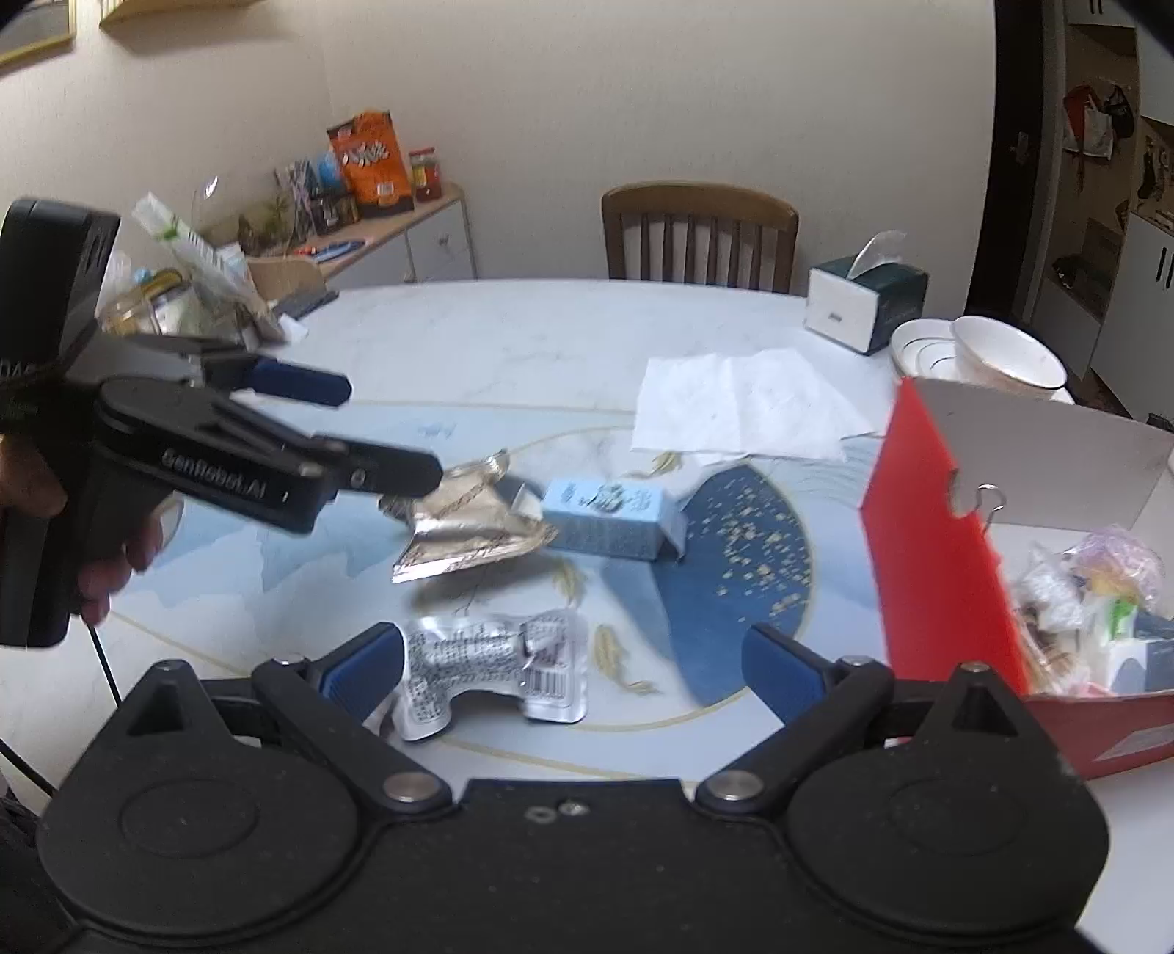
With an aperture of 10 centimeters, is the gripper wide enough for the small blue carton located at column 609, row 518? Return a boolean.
true
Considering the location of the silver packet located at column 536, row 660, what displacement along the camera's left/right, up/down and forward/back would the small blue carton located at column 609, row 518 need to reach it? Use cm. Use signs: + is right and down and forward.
[-4.0, +7.2, -4.3]
